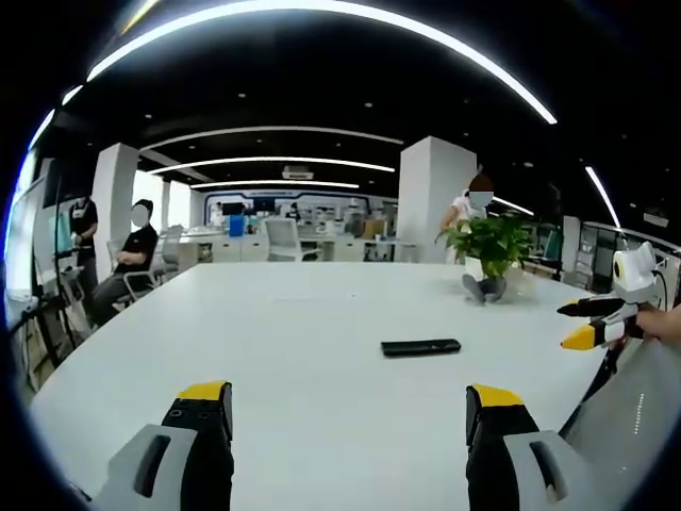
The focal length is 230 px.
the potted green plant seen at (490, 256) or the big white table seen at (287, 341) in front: the big white table
